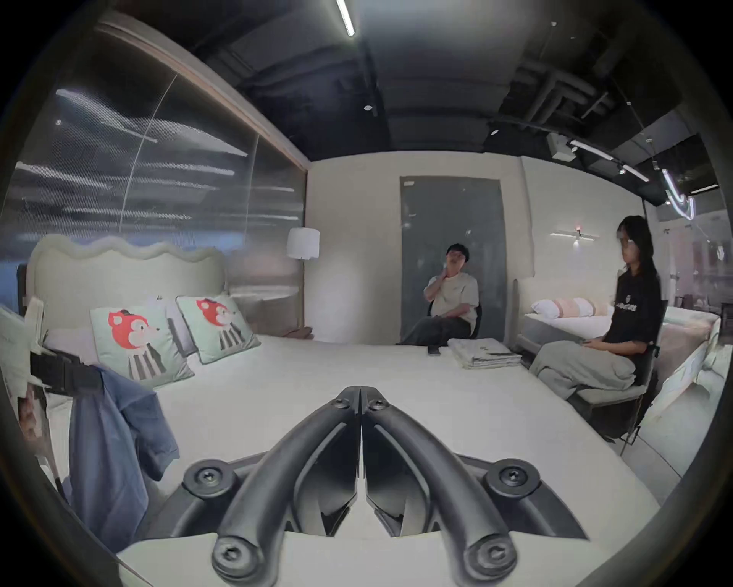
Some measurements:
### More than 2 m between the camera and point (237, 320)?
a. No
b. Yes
a. No

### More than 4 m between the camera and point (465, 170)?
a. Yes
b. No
b. No

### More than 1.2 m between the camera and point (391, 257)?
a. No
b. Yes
b. Yes

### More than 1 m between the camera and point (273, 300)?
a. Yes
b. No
a. Yes

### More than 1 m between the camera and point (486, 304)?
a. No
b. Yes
b. Yes

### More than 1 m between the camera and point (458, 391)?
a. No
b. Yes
a. No

